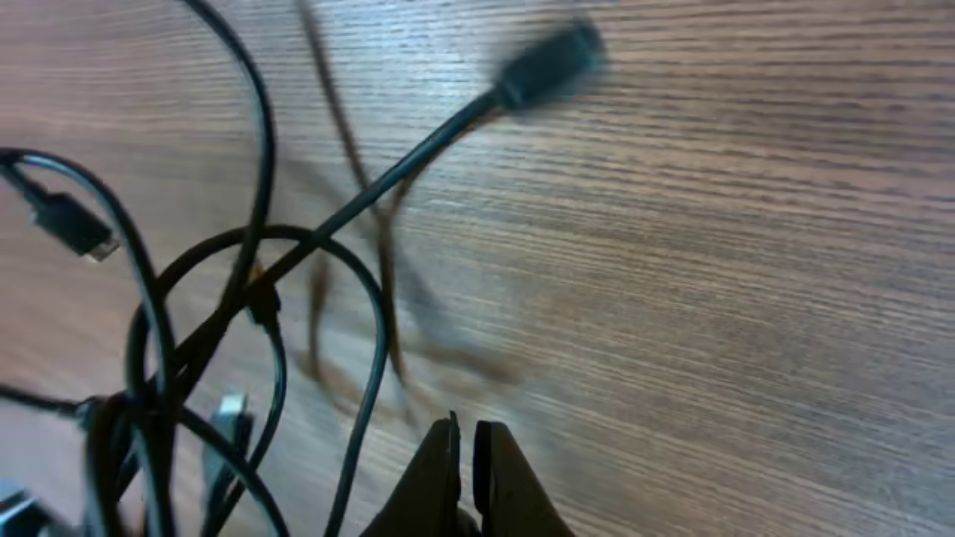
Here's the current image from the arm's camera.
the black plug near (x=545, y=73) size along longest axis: 1.4 in
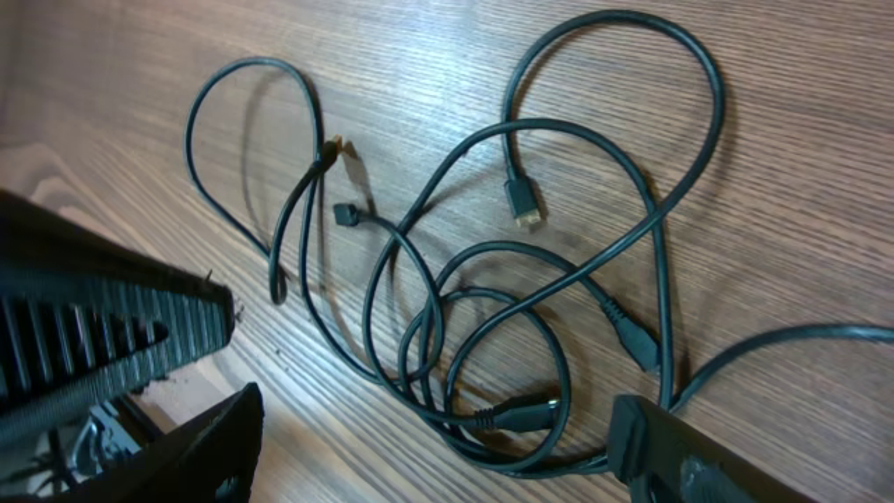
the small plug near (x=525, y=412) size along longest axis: 1.7 in
